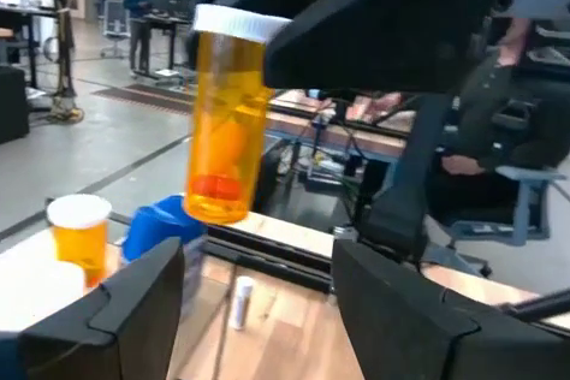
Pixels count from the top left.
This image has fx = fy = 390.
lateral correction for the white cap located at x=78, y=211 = left
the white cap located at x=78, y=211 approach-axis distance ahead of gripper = 7 in
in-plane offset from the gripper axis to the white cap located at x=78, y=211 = left 5 in and down 3 in
